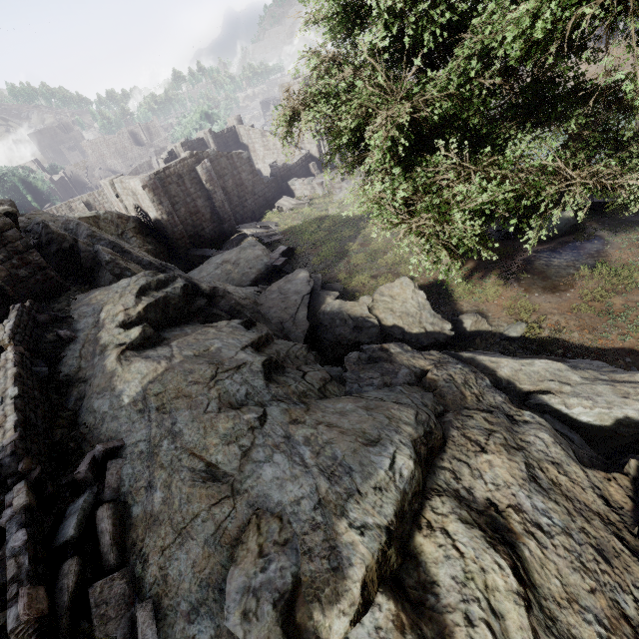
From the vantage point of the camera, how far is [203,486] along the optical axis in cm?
407

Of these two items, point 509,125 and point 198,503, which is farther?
point 509,125

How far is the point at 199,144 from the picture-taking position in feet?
117

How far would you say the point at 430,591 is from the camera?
3424 mm

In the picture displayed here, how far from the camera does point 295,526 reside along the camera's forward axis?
3541 millimetres

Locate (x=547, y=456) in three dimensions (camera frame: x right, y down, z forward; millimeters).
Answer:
(3576, 2152, 5008)

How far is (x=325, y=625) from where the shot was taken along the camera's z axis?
2934 mm

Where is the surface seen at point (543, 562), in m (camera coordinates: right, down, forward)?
(2.57, 2.79, 3.67)

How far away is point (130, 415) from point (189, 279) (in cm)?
769

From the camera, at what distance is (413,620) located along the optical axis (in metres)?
3.10

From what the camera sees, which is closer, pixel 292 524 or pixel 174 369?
pixel 292 524

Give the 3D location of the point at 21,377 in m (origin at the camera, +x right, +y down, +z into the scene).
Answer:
(-5.47, 1.07, 5.86)

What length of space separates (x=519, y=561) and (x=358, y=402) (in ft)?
8.81

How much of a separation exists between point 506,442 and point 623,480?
5.46 feet

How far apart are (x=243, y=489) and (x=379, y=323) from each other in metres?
8.63

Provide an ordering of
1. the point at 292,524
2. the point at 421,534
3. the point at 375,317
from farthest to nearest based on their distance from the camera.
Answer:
the point at 375,317
the point at 421,534
the point at 292,524

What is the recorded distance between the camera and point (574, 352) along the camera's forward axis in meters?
10.2

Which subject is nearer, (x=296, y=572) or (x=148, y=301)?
(x=296, y=572)

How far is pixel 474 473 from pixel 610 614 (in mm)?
1743

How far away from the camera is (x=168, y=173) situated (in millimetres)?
24359

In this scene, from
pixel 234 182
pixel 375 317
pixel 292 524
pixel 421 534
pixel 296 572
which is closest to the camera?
pixel 296 572

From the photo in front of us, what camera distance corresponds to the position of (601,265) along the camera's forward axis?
12039mm

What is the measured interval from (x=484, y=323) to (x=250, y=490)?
11.0 metres
